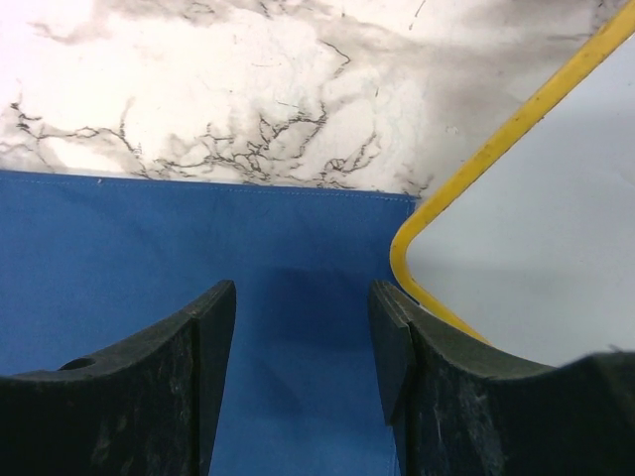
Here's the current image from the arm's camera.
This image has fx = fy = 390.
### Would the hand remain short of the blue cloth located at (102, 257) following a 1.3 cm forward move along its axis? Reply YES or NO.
YES.

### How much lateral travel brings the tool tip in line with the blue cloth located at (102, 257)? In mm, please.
90 mm left.

